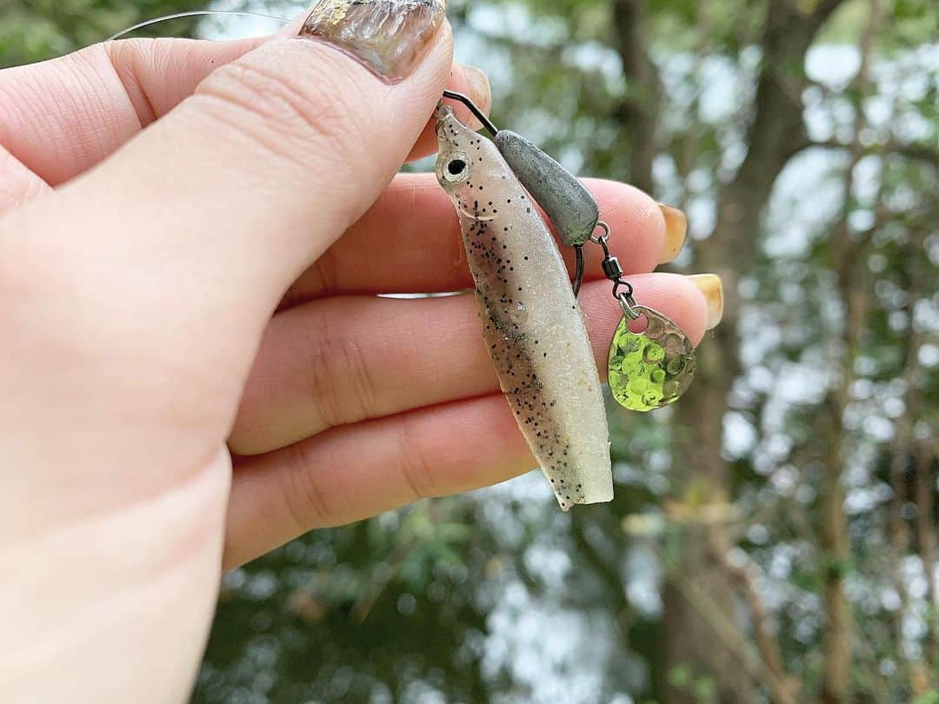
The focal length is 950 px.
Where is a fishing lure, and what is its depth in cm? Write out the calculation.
Position in the image: (548, 302)
Edge pixels: (280, 20), (609, 499)
Size in the image = sqrt((609 - 280)^2 + (499 - 20)^2) = 581 px
Real size ≈ 8.0 cm
Distance = focal length * real size / size in the image = 950 * 8.0 / 581 = 13.1 cm
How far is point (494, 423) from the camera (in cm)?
13.6
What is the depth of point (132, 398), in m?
0.096
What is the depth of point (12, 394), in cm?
9.3
